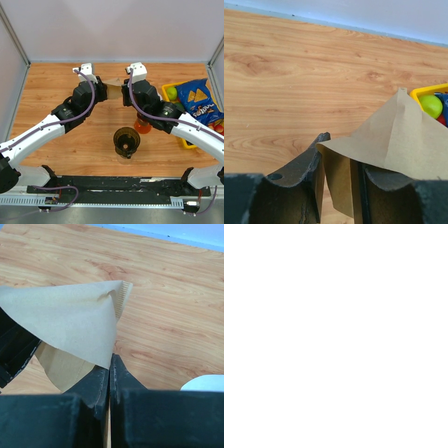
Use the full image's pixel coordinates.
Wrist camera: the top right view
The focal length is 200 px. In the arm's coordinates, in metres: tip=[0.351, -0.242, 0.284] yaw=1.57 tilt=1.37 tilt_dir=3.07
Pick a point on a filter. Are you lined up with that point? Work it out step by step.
Filter: at (413, 144)
Where the gripper would land if lowered vertically: (288, 183)
Gap right in the image ≈ 0.028 m
Gap up in the image ≈ -0.016 m (measured in the arm's xy plane; from this camera angle, the point appears above the landing spot)
Image right, in the arm's axes = (cos(yaw), sin(yaw)) = (cos(1.57), sin(1.57)) = (0.001, 1.000)
Image up, in the arm's axes = (-sin(yaw), cos(yaw)) = (-1.000, 0.001)
Move = gap right × image right + gap up × image up = 0.028 × (0.001, 1.000) + (-0.016) × (-1.000, 0.001) = (0.016, 0.028) m
Goal = tip + move = (0.351, -0.242) + (0.016, 0.028) = (0.367, -0.214) m
Distance to move = √(0.016² + 0.028²) = 0.032 m
Lined up (within 0.02 m)? 0.032 ≥ 0.02, so no
